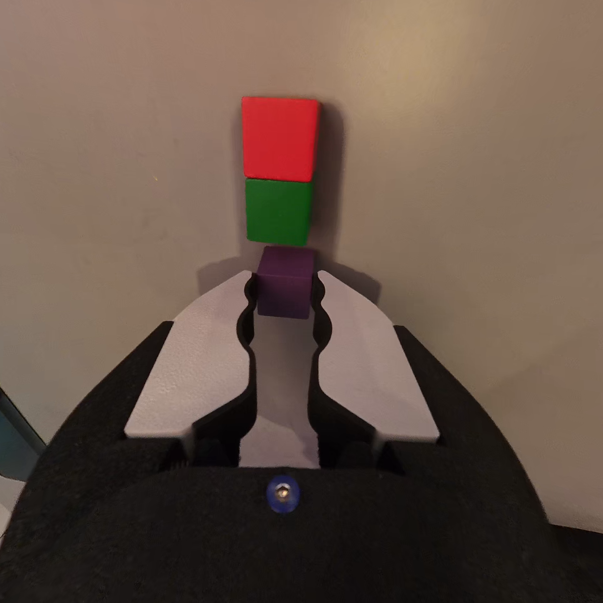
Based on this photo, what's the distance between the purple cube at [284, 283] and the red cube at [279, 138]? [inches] 2.2 inches
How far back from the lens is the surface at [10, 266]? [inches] 6.8 inches
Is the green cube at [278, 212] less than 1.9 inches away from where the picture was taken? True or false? False
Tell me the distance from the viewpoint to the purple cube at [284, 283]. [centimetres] 12.3 centimetres
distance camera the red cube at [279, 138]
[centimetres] 9.6 centimetres
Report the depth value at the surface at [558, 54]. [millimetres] 97 millimetres
